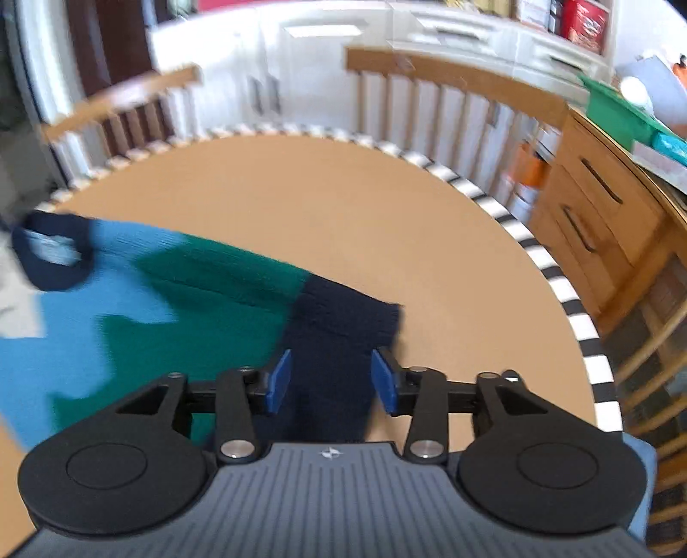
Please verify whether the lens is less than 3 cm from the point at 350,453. no
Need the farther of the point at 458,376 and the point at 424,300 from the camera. The point at 424,300 lies farther out.
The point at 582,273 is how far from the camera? The depth is 60.1 cm.
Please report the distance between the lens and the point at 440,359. It's 22.9 cm away.
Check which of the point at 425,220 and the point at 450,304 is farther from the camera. The point at 425,220 is more distant.
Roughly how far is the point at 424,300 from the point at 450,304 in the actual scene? About 2.2 cm.
